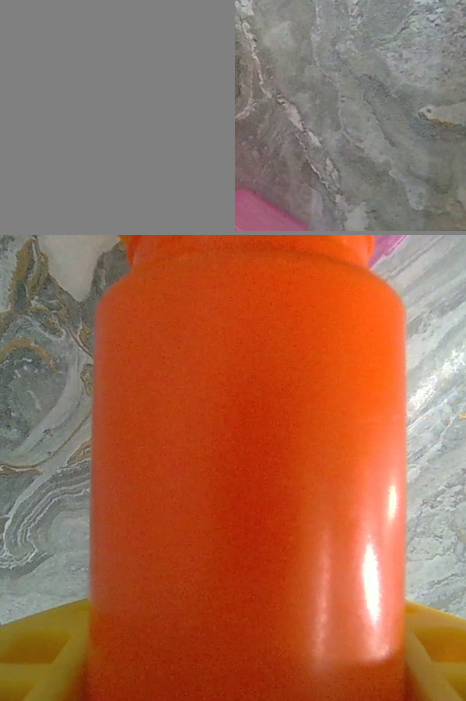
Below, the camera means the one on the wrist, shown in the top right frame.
In camera coordinates, the worktop at (442,63) has a depth of 92mm.
The scene depth at the surface at (330,38) is 101mm.
In camera coordinates, the surface at (444,131) has a depth of 94mm.
